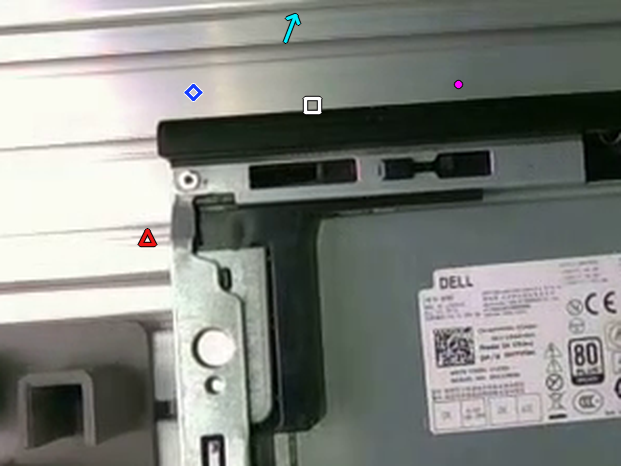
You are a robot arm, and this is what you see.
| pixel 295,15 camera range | 38.8 centimetres |
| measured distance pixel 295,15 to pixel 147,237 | 12.2 centimetres |
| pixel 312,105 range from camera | 38.4 centimetres |
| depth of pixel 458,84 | 37.6 centimetres |
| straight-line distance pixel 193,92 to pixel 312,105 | 5.5 centimetres |
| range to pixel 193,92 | 39.2 centimetres |
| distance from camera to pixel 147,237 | 39.0 centimetres |
